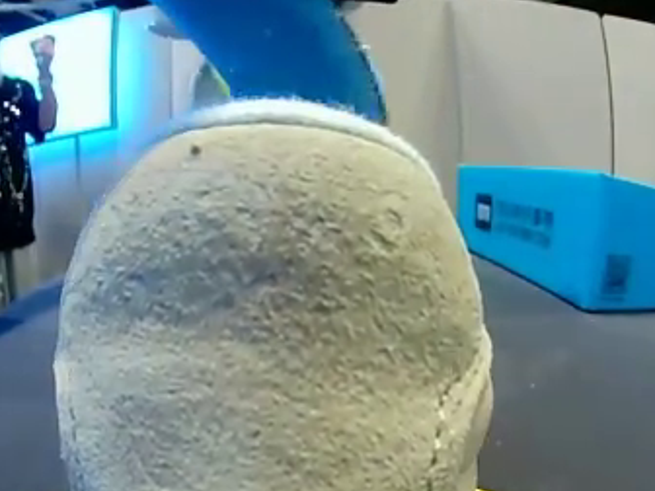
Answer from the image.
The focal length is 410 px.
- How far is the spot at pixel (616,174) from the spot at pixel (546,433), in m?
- 2.07 m
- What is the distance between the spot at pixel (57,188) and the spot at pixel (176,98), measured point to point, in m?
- 0.73 m
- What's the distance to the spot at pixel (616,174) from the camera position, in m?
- 1.67 m
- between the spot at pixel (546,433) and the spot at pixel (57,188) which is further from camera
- the spot at pixel (57,188)
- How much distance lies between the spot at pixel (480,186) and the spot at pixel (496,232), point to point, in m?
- 0.09 m
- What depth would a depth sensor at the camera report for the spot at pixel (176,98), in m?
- 1.83 m
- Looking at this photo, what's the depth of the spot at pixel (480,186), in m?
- 0.61 m
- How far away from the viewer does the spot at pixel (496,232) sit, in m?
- 0.56 m
